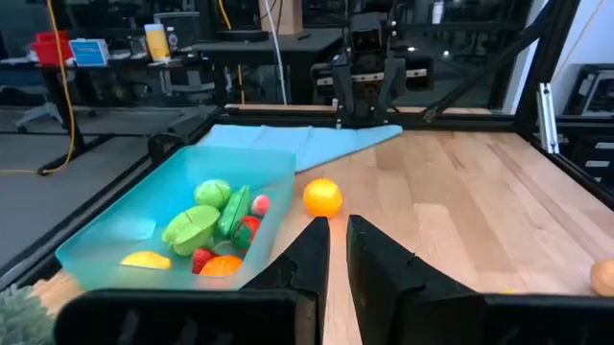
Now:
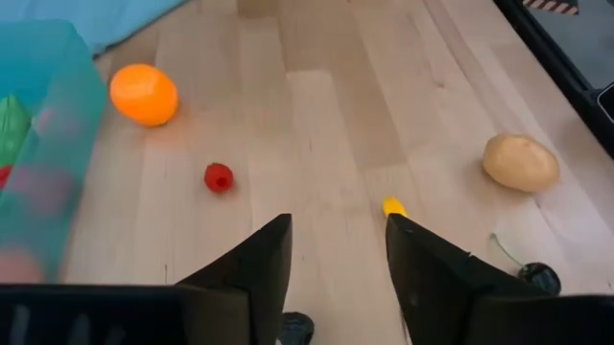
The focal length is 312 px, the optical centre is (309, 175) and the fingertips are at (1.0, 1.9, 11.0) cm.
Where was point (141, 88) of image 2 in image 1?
[326, 192]
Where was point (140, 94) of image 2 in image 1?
[323, 197]
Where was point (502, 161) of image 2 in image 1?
[608, 279]
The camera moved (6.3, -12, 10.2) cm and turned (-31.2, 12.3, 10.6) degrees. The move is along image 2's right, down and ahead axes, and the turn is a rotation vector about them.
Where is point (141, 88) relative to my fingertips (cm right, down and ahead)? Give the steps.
In image 1: (326, 192)
Lens distortion: small
Corrected for the turn = (326, 192) rotated by (31.2, -12.3, -10.6) degrees = (240, 11)
Disparity in x = 240 - 141 = 99 px
Pixels from centre = 240 - 309 = -69 px
Depth = (focal length * move right - pixels from centre * move ahead) / disparity = (312 * 6.3 - (-69) * 10.2) / 99 = (1965.6 - (-703.8)) / 99 = 2669.4 / 99 = 27.0 cm
Right of the camera ~ -14.7 cm
Down from the camera ~ -7.6 cm
From the fingertips = (right, down, depth) - fingertips = (-14.7, -7.6, 27.0) - (1.0, 1.9, 11.0) = (-15.7, -9.5, 16.0) cm
Between the fingers? no
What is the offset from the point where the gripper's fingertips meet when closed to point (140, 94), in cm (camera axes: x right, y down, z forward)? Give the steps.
In image 1: (323, 197)
Lens distortion: small
Corrected for the turn = (323, 197) rotated by (31.2, -12.3, -10.6) degrees = (238, 18)
Disparity in x = 238 - 140 = 98 px
Pixels from centre = 238 - 309 = -71 px
Depth = (focal length * move right - pixels from centre * move ahead) / disparity = (312 * 6.3 - (-71) * 10.2) / 98 = (1965.6 - (-724.2)) / 98 = 2689.8 / 98 = 27.4 cm
Right of the camera ~ -15.1 cm
Down from the camera ~ -7.2 cm
From the fingertips = (right, down, depth) - fingertips = (-15.1, -7.2, 27.4) - (1.0, 1.9, 11.0) = (-16.1, -9.1, 16.4) cm
Between the fingers? no
